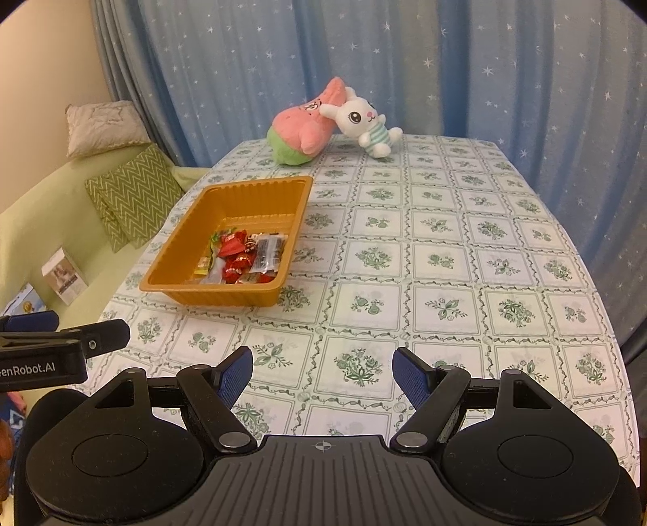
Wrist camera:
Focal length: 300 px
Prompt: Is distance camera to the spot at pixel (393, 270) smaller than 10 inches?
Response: no

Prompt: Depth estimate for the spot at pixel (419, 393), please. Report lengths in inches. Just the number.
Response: 3.8

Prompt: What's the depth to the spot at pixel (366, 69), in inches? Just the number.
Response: 30.4

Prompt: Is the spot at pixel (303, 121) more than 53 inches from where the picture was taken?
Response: no

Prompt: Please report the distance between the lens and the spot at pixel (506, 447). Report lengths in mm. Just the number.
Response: 48

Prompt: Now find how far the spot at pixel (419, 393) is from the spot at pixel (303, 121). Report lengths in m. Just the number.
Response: 0.655

